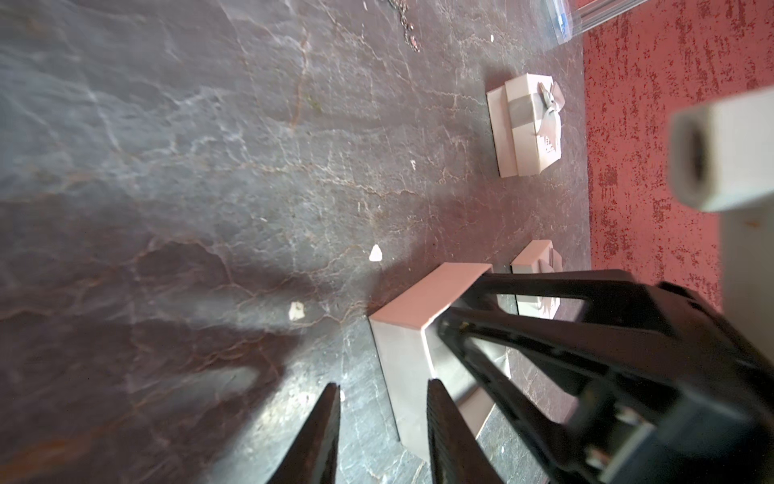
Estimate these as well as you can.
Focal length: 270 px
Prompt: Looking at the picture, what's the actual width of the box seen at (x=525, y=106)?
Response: 6.3 cm or so.

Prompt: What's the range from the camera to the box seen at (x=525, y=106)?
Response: Approximately 22.3 cm.

